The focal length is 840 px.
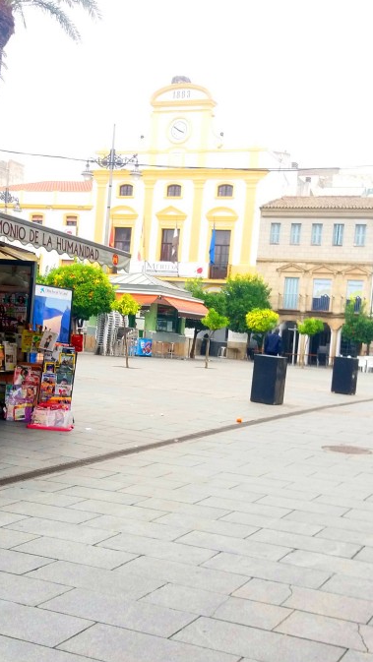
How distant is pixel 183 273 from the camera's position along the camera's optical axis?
5555 cm

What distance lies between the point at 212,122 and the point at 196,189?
173 inches

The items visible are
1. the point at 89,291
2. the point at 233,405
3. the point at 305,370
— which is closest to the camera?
the point at 233,405

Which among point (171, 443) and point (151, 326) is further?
point (151, 326)

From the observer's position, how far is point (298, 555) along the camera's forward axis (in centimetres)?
554

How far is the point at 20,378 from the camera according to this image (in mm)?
10576

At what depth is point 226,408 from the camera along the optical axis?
15.2 m

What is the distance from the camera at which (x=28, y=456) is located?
8.40 m

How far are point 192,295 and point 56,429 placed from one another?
121 ft

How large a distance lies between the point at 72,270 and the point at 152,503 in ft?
84.9

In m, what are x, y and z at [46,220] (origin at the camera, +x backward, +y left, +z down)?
(-59.35, 9.86, -7.78)

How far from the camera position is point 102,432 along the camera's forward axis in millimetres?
10703

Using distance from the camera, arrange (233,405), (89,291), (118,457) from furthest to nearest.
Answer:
(89,291) → (233,405) → (118,457)

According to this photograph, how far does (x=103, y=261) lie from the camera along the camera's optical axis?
1104 centimetres

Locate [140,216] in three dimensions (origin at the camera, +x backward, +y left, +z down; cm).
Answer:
(-5683, 312, -771)

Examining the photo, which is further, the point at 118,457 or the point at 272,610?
the point at 118,457

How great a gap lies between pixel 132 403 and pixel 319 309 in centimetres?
3843

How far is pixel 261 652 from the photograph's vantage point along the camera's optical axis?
3855mm

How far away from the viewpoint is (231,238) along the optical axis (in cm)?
5442

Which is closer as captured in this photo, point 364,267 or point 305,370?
point 305,370

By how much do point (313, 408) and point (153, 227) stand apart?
41360mm

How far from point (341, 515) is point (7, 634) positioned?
365cm

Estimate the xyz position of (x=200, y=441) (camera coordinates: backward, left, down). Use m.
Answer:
(-10.88, -0.18, 1.43)
